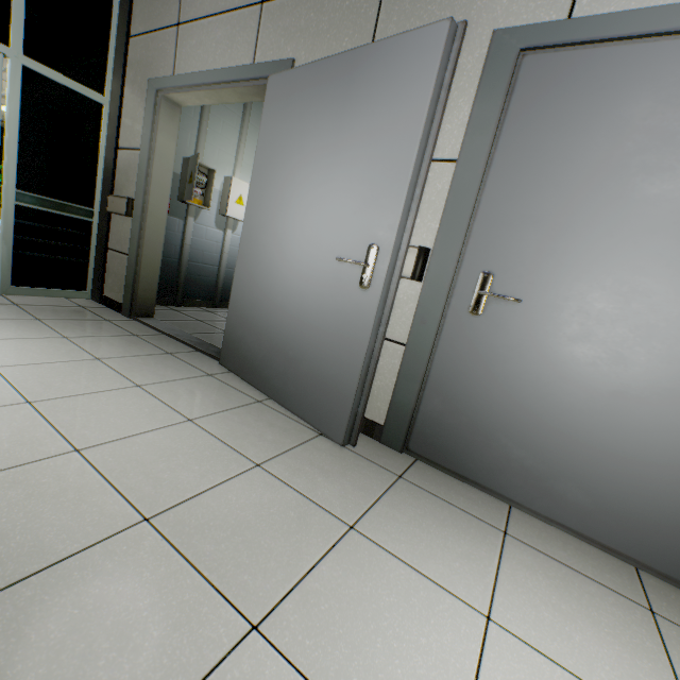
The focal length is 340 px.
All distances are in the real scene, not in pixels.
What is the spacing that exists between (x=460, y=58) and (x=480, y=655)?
2441 mm

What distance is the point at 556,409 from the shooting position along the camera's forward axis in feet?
5.13

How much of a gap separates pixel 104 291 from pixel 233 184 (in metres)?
2.10

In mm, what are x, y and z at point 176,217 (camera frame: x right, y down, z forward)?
(-2016, -1517, 4203)

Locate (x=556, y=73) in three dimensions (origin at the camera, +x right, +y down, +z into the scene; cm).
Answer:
(96, -118, 151)

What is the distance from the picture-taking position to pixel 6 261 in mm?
3141

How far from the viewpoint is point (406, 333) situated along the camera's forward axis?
194cm

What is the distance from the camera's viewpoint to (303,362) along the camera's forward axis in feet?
6.59

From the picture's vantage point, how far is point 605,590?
128cm

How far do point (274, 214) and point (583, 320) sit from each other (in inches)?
71.1

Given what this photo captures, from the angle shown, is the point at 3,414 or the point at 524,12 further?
the point at 524,12

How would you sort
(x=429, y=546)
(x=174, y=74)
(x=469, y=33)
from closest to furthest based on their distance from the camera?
(x=429, y=546), (x=469, y=33), (x=174, y=74)

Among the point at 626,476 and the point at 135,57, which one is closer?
the point at 626,476

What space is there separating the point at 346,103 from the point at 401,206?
0.72 m

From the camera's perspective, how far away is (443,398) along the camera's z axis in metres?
1.83

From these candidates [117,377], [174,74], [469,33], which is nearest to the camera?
[469,33]

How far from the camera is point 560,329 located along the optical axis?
1.54m

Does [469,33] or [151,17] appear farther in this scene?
[151,17]

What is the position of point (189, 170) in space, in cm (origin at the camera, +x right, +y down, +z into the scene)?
(-174, -197, 395)

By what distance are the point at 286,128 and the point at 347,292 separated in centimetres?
119

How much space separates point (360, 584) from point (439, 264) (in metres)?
1.46

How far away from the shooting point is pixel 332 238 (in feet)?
6.13

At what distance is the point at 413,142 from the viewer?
155 centimetres
